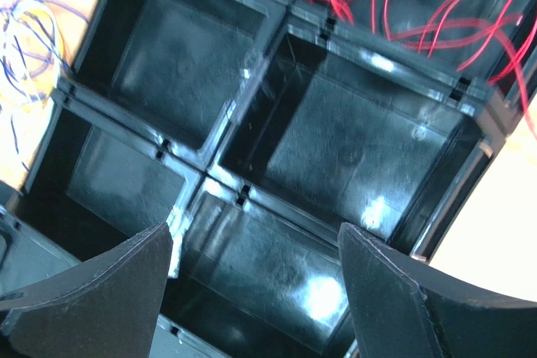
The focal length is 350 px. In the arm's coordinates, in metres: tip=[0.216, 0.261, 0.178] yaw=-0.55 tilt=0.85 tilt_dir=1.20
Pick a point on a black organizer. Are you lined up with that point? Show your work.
Black organizer: at (353, 140)
Going straight down, the gripper lands at: (280, 210)
Offset right in the image ≈ 0.053 m
Offset up in the image ≈ 0.054 m
Image right, in the arm's axes = (cos(yaw), sin(yaw)) = (cos(-0.55), sin(-0.55)) = (0.853, -0.523)
Image up, in the arm's axes = (-sin(yaw), cos(yaw)) = (0.523, 0.853)
Move = offset right × image right + offset up × image up = 0.053 × (0.853, -0.523) + 0.054 × (0.523, 0.853) = (0.073, 0.018) m
Target = tip + move = (0.216, 0.261) + (0.073, 0.018) = (0.289, 0.279) m
Length of the move = √(0.073² + 0.018²) = 0.075 m
Lined up (within 0.02 m)? 0.075 ≥ 0.02, so no
